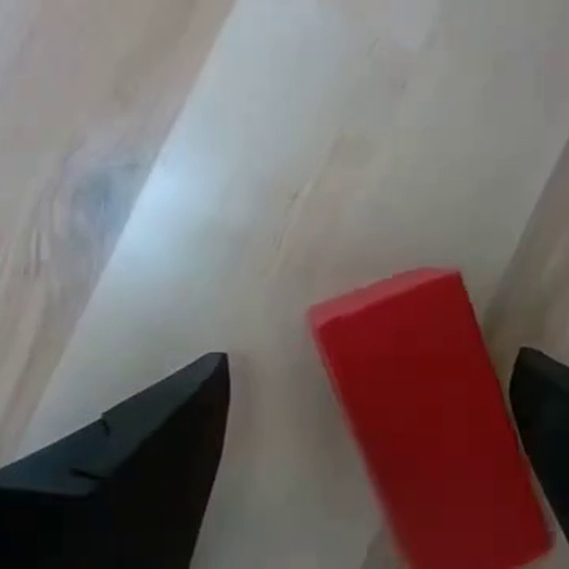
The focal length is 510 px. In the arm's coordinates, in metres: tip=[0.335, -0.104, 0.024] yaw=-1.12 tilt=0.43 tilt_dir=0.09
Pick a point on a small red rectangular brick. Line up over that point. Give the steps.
Small red rectangular brick: at (430, 414)
Where the gripper would land: (368, 378)
Gap right in the image: about 0.009 m
Gap up in the image: about -0.005 m
Image right, in the arm's axes = (cos(yaw), sin(yaw)) = (cos(-1.12), sin(-1.12)) = (0.436, -0.900)
Image up, in the arm's axes = (-sin(yaw), cos(yaw)) = (0.900, 0.436)
Move = gap right * image right + gap up * image up = 0.009 * (0.436, -0.900) + (-0.005) * (0.900, 0.436) = (-0.001, -0.010) m
New position = tip + move = (0.335, -0.104) + (-0.001, -0.010) = (0.334, -0.114) m
Distance to move = sqrt((-0.001)^2 + (-0.010)^2) = 0.010 m
Lined up before the move (within 0.02 m)? 0.010 < 0.02, so yes
